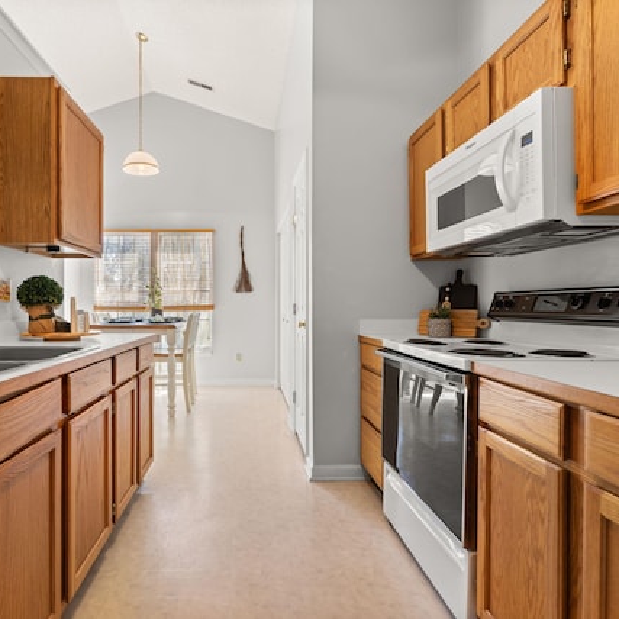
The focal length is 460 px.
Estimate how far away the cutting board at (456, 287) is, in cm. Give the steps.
Edges: (459, 268), (459, 309)
Actual size ≈ 23.9 cm
Size in pixels = 309 - 268 = 41 px
Distance = focal length * actual size / size in pixels = 460 * 23.9 / 41 = 268.1 cm
